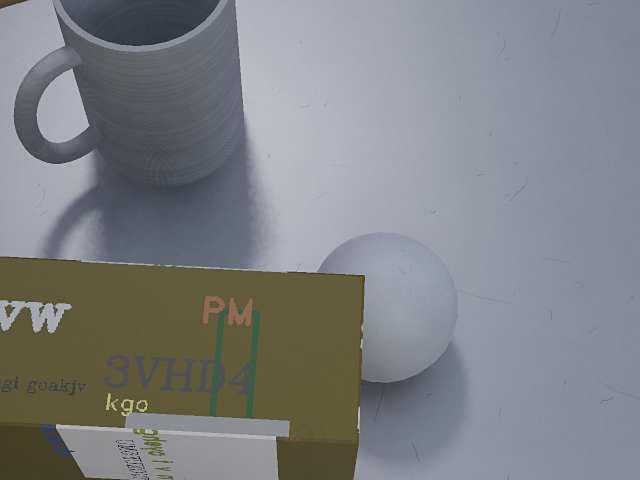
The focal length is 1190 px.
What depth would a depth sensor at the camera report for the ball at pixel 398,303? ~49.6cm
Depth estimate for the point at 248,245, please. ~57.9cm
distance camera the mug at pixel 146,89 ~51.6cm
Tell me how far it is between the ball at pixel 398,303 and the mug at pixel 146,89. ~14.3cm
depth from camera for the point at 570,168 ~60.1cm
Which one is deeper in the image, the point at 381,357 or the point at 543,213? the point at 543,213
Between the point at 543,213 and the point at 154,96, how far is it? ~20.2cm
